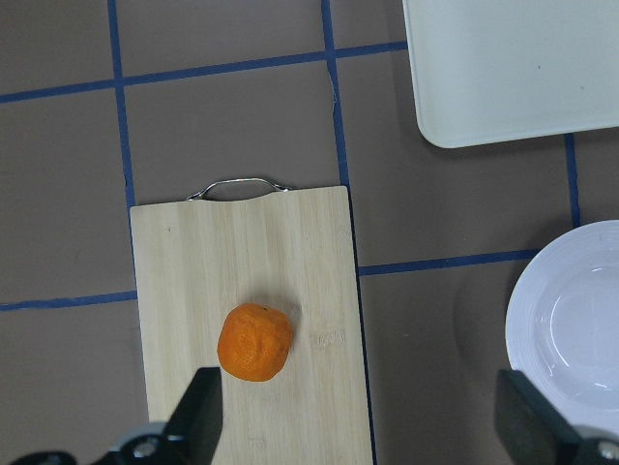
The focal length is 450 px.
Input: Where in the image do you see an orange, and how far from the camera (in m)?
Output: (253, 343), 0.428 m
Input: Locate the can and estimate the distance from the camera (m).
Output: not visible
